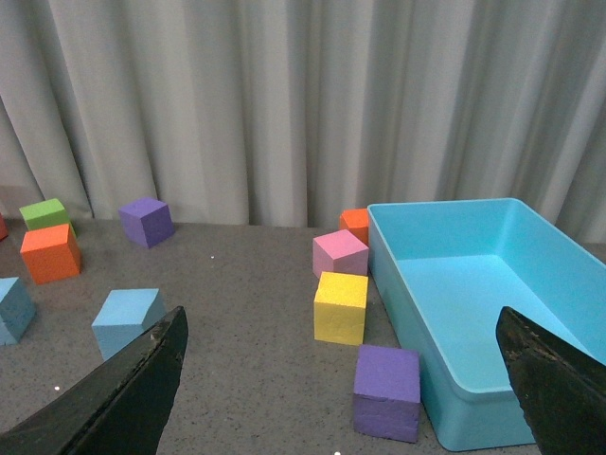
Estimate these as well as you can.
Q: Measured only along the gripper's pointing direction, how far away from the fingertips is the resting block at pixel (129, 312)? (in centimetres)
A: 24.0
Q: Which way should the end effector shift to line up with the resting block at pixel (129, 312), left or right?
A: left
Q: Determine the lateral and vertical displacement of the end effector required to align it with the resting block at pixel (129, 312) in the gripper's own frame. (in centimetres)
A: 20.3 left, 21.7 down
